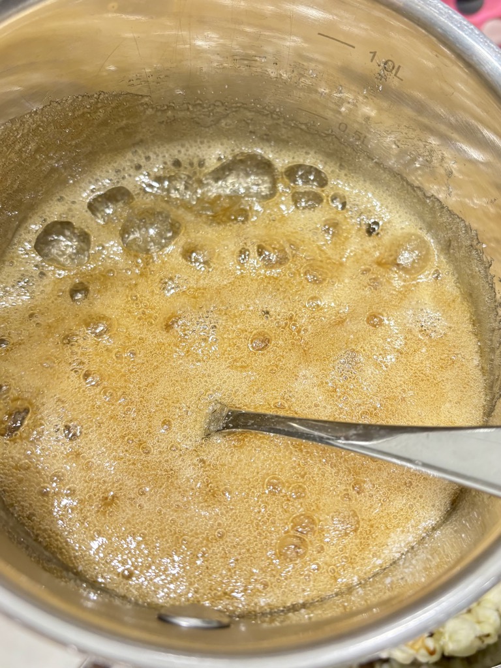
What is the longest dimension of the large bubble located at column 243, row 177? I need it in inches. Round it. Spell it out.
one inch

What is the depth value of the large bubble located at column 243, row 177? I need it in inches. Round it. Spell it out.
thirteen inches

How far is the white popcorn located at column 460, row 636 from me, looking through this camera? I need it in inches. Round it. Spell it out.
twelve inches

